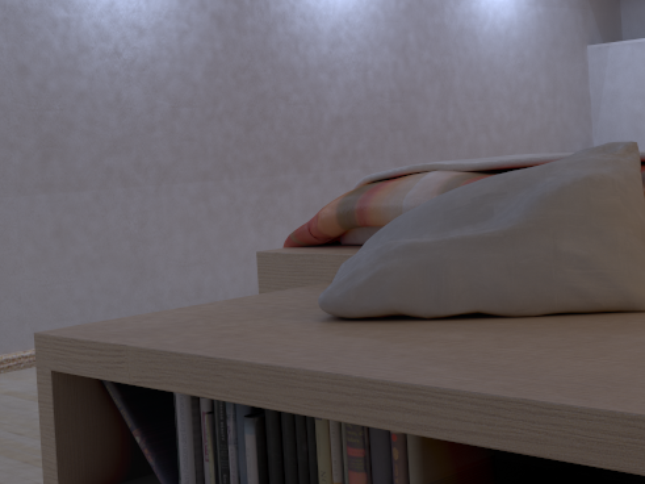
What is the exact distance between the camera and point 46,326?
3322 millimetres

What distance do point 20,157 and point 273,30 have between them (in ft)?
3.50

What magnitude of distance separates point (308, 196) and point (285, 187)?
0.36 feet

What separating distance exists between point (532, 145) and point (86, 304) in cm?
229

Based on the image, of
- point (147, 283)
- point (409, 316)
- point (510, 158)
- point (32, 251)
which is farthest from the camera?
point (147, 283)

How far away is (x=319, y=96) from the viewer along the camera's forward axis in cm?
407

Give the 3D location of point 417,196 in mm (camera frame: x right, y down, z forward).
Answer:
(176, -85, 2173)

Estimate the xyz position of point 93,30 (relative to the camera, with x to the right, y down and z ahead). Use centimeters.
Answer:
(-68, -63, 341)

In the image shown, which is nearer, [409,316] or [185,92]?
[409,316]

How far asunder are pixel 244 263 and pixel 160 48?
76 centimetres

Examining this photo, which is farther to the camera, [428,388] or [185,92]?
[185,92]

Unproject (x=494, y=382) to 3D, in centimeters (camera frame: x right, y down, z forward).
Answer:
(18, 14, 122)

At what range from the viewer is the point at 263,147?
153 inches

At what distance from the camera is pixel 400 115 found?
14.3ft

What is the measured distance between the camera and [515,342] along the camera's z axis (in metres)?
1.44

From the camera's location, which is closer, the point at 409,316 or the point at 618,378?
the point at 618,378

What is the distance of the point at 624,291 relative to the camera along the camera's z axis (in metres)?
1.61

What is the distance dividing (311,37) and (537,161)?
6.64ft

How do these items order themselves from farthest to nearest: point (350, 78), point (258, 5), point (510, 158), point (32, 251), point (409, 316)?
1. point (350, 78)
2. point (258, 5)
3. point (32, 251)
4. point (510, 158)
5. point (409, 316)

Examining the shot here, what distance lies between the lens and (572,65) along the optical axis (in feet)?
16.9

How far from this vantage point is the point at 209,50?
3.72 m

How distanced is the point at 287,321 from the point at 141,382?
0.25m

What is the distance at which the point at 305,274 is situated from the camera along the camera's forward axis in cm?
227
